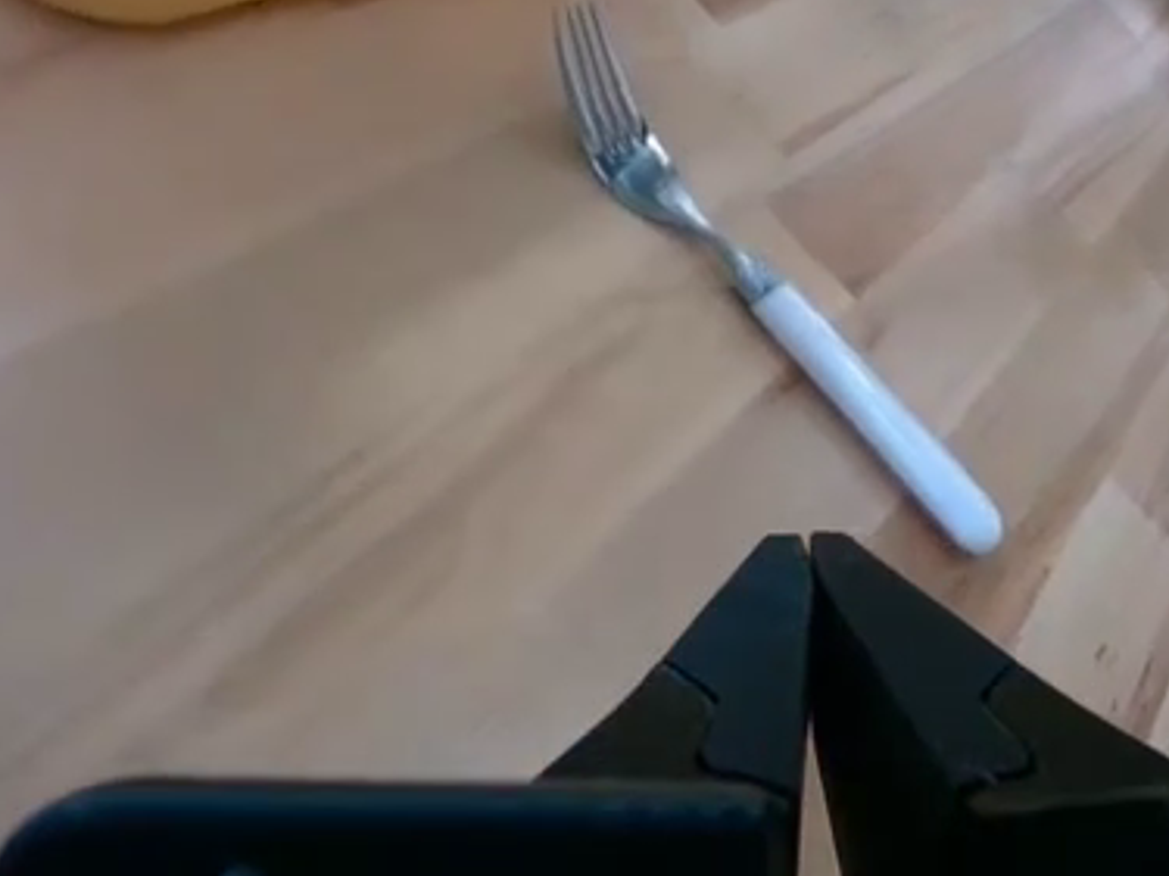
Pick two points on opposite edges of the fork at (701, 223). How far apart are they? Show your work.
Actual size ≈ 16.8 cm
Edge pixels: (555, 42), (964, 550)
Size in the image = √((964 − 555)² + (550 − 42)²) = 652 px
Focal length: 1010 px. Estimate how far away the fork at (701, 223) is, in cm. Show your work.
Depth = focal length × actual size ÷ size in the image = 1010 × 16.8 ÷ 652 = 26.0 cm
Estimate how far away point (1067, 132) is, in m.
0.393
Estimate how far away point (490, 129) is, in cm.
24.7
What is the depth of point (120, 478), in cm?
16.8
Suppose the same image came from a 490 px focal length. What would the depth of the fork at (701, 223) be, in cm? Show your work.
Depth = focal length × actual size ÷ size in the image = 490 × 16.8 ÷ 652 = 12.6 cm
